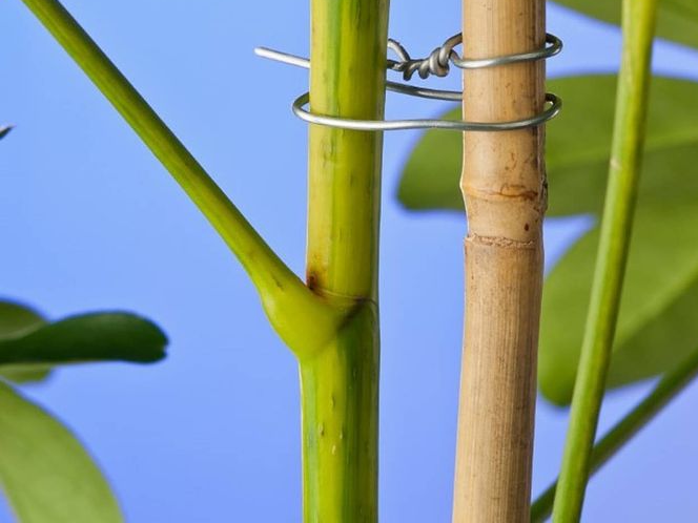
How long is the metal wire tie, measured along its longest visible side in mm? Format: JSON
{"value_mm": 43}

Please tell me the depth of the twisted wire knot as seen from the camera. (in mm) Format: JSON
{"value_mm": 279}

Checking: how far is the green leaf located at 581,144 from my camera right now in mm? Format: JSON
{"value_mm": 398}

